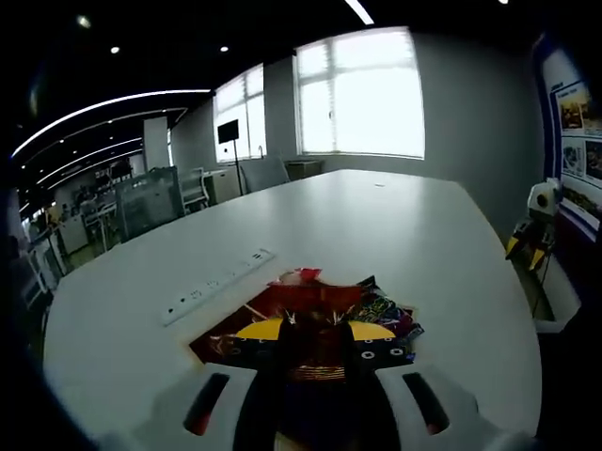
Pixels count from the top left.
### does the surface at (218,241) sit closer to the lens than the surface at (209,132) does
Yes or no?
yes

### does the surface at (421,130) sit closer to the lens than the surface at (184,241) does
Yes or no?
no

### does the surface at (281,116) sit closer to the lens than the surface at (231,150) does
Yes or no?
yes

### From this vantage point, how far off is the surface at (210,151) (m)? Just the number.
3.75

